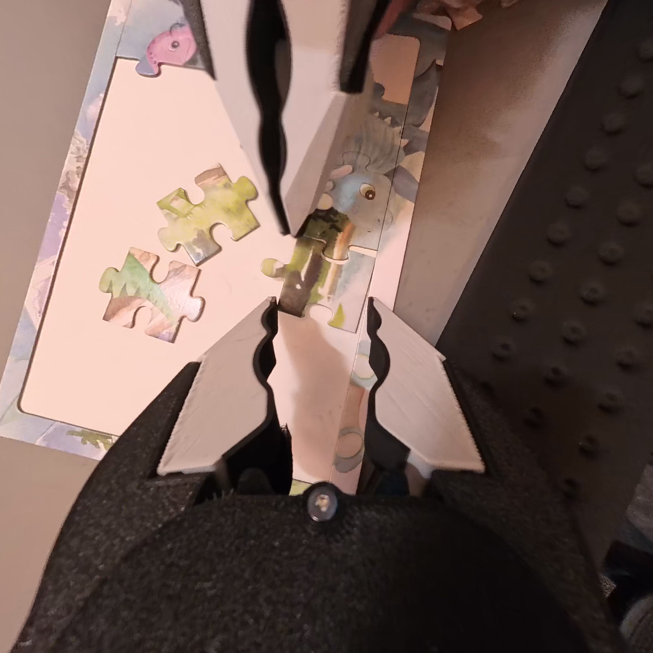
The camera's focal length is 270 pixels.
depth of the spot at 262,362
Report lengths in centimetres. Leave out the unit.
9.7
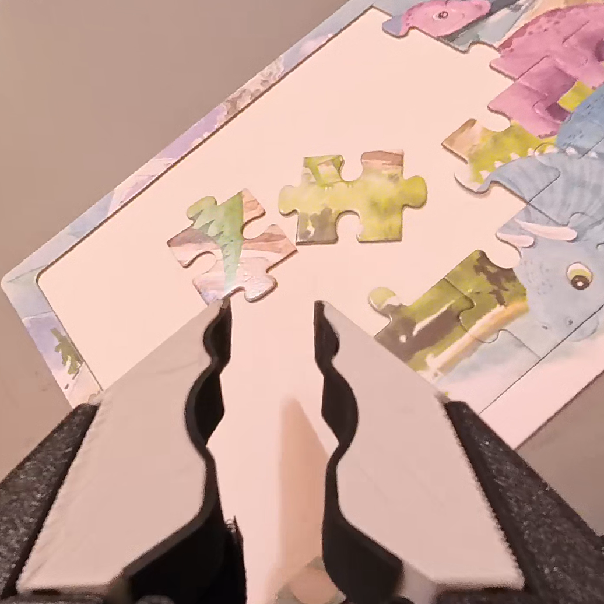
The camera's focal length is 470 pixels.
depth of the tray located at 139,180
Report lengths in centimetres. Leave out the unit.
24.7
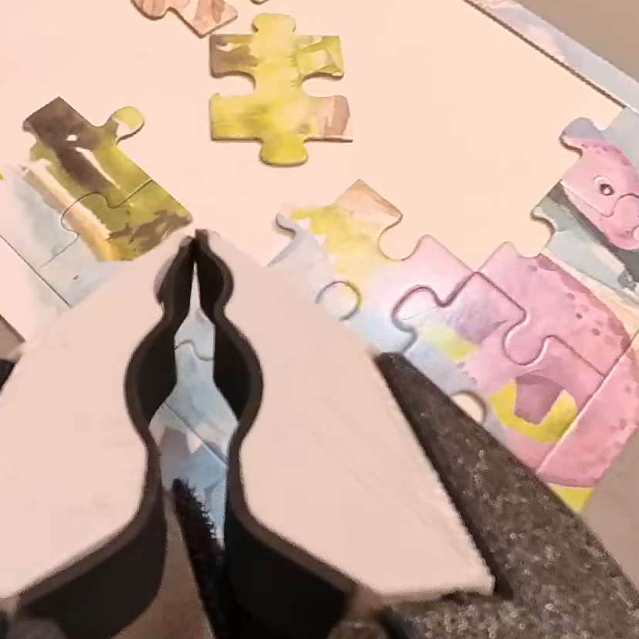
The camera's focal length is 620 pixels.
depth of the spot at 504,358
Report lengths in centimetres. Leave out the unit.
19.2
